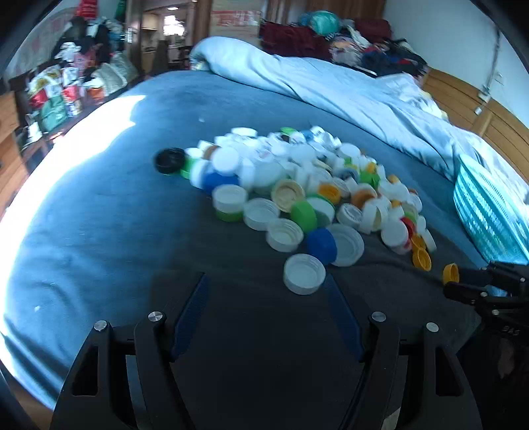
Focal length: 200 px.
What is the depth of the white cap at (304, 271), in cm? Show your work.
Physical span ≈ 3.2 cm
Opposite edges: (304, 253), (304, 295)
Apparent span = 295 - 253 = 42 px
Depth = focal length * physical span / apparent span = 200 * 3.2 / 42 = 15.2 cm
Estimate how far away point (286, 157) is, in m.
0.273
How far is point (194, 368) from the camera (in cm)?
9.7
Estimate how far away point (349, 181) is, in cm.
24.0
